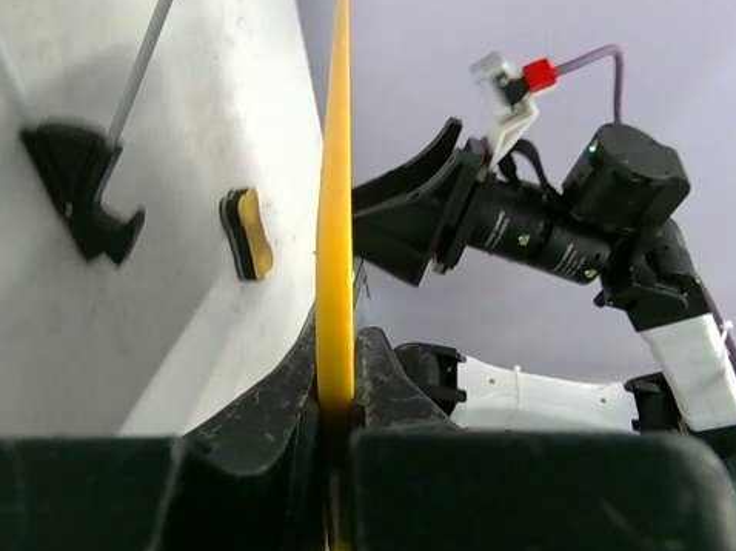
the spot at (43, 120) camera depth (mm) = 282
distance camera to the spot at (150, 254) (mm) = 361
depth separation the spot at (319, 527) to the spot at (76, 417) (mm) = 189
distance from camera to the spot at (733, 250) (mm) = 793
